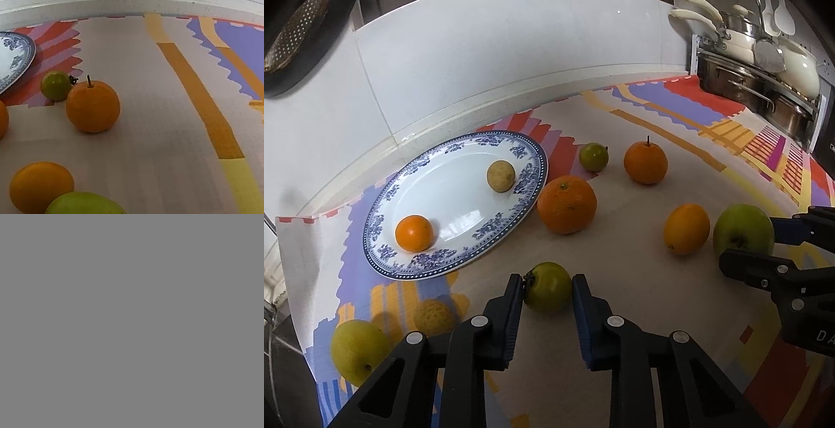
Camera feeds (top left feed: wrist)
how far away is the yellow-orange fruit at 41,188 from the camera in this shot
0.117 meters.
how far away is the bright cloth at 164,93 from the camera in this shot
0.231 meters.
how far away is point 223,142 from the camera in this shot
0.188 meters.
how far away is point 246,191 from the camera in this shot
0.155 meters.
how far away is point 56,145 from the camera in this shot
0.174 meters.
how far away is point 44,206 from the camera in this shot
0.117 meters.
